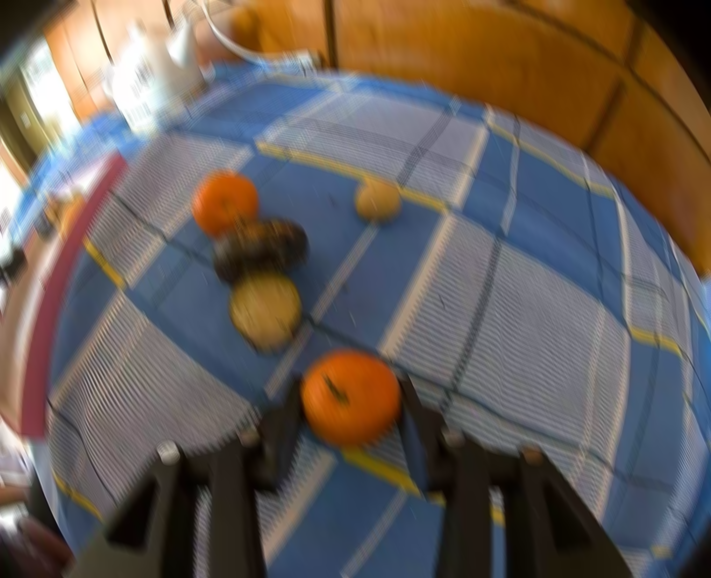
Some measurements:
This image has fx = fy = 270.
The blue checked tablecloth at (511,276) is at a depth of 5.7 inches.
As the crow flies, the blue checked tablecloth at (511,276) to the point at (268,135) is 9.1 inches.
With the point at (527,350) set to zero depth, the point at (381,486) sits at -0.9 inches.
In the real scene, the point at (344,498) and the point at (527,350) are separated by 4.7 inches, point to point.
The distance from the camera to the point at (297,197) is 6.8 inches.
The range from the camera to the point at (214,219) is 5.4 inches.
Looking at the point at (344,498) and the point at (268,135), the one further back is the point at (268,135).
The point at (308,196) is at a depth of 6.8 inches.
